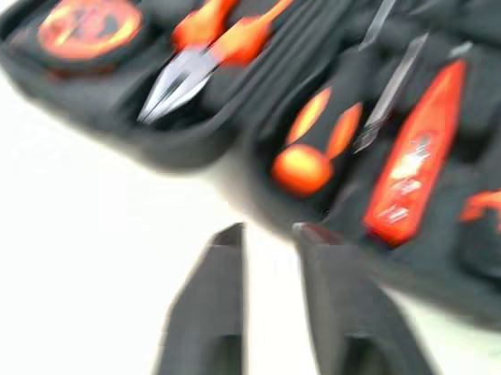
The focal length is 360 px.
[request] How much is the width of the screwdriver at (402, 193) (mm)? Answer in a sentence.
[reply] The screwdriver at (402, 193) measures 20 mm across.
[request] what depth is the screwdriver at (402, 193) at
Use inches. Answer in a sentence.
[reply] The camera sees the screwdriver at (402, 193) at a depth of 5.2 in.
